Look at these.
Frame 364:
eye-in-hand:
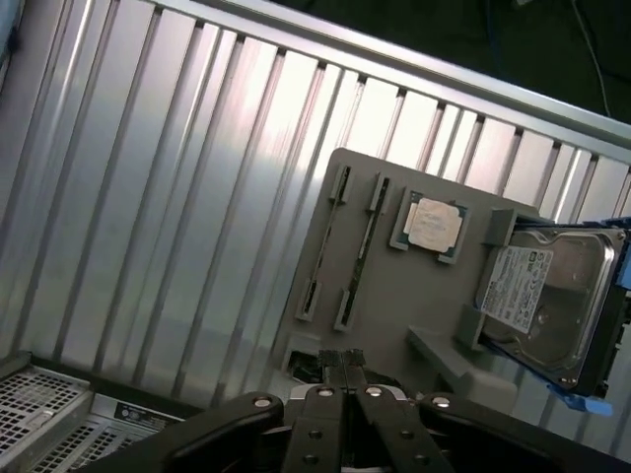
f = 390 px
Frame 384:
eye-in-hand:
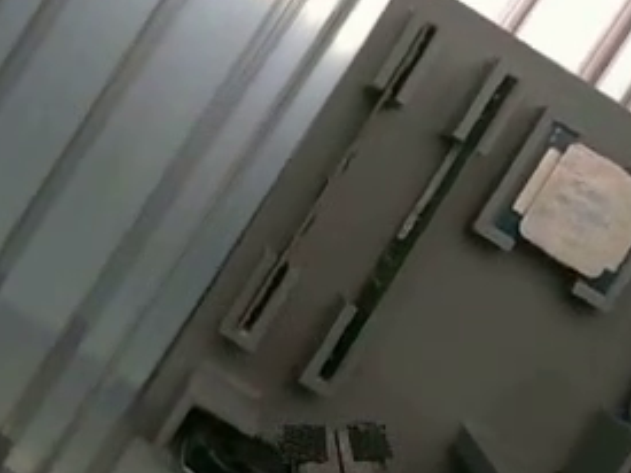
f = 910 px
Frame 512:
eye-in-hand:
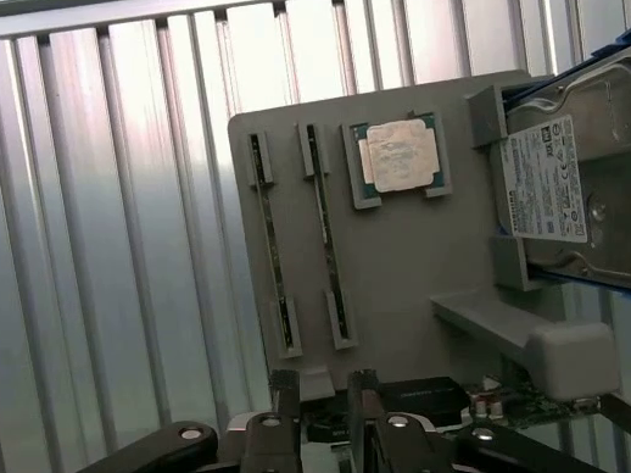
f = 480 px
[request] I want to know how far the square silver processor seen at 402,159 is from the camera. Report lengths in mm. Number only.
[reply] 309
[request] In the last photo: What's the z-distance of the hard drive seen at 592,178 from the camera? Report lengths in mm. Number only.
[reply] 224
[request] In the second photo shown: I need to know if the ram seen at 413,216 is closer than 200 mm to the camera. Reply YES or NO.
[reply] NO
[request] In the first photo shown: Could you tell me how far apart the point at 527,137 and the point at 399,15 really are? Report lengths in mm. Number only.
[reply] 978
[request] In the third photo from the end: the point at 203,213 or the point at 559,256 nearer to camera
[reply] point at 559,256
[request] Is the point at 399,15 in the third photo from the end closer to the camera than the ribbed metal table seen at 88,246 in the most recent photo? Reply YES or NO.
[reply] NO
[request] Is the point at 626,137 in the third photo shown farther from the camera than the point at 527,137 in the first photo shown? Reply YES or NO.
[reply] NO
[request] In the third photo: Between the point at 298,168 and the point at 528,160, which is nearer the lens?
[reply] point at 528,160
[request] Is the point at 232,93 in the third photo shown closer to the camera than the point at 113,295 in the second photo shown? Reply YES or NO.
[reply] YES
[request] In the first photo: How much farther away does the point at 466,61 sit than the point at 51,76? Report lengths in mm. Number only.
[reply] 816
